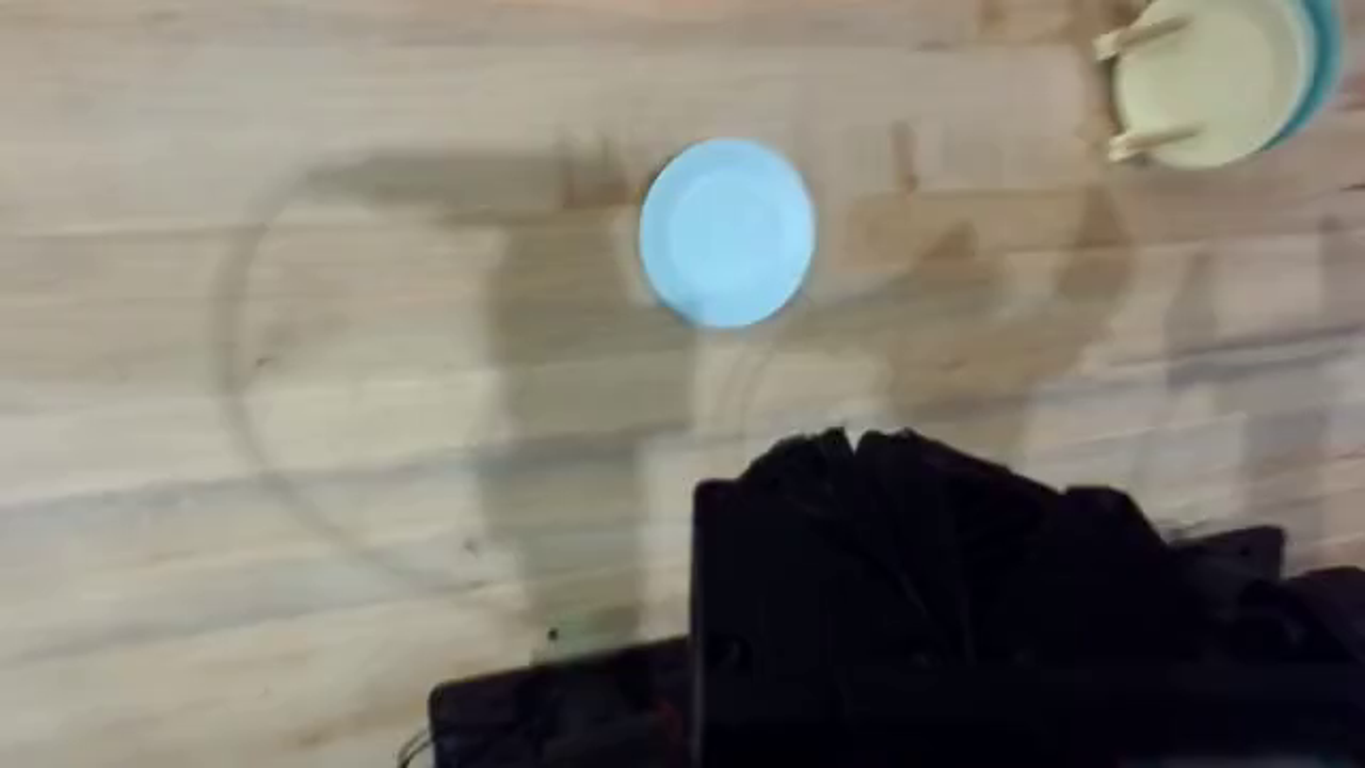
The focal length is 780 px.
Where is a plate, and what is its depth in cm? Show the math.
Location: (728, 216)
Endpoints: (726, 139), (726, 327)
Size in the image = 327 − 139 = 188 px
Physical size ≈ 11.6 cm
Distance from the camera = focal length × physical size ÷ size in the image = 780 × 11.6 ÷ 188 = 48.1 cm
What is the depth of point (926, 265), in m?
0.535
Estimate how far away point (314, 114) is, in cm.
42.5
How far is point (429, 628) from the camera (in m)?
0.491
